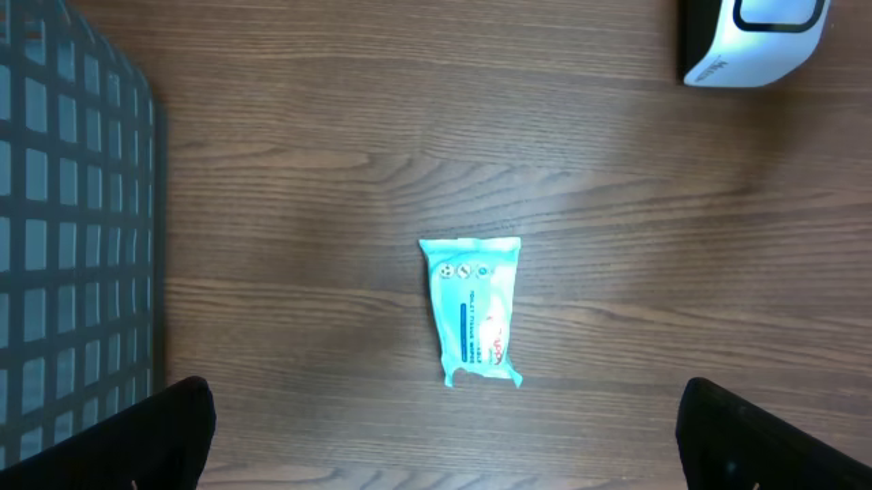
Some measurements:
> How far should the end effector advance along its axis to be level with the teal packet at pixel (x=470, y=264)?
It's 0.261 m.
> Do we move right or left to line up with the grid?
For the grid, it's left.
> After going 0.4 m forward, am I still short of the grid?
No.
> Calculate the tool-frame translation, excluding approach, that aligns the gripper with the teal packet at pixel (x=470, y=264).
Move the gripper 0.027 m to the right and 0.107 m down.
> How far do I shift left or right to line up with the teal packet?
For the teal packet: 0.027 m to the right.
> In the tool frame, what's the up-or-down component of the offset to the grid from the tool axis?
Looks like 0.033 m up.
